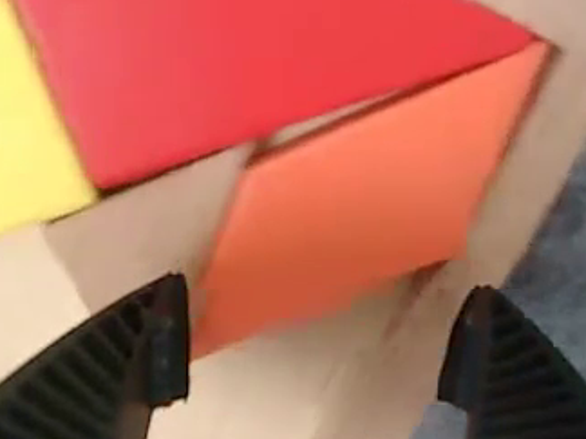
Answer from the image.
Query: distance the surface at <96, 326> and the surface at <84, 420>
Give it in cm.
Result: 1.7 cm
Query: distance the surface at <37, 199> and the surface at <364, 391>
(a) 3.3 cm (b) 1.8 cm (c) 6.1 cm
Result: c
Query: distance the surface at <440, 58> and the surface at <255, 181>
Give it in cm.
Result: 3.2 cm
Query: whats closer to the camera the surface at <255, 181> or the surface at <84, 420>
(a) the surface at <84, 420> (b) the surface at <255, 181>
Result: a
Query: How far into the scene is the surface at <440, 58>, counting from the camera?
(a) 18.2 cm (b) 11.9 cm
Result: b
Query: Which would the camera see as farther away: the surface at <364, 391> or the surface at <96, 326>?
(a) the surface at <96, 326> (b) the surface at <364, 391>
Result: b
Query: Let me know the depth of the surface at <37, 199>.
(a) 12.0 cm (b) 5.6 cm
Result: a
